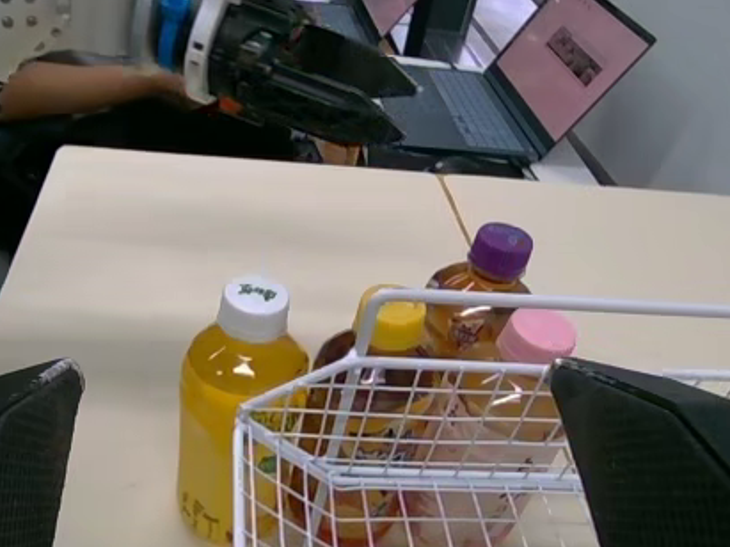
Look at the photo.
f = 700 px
> What does the white bottle cap at column 254, row 302 measure across in metres? Digits only.
0.029
> In three-dimensional space, how far apart are the yellow-capped bottle at column 242, row 356 and the white bottle cap at column 254, row 302 in metres? Digits only.
0.025
> What is the depth value of the yellow-capped bottle at column 242, row 356 in metres? Digits only.
0.301
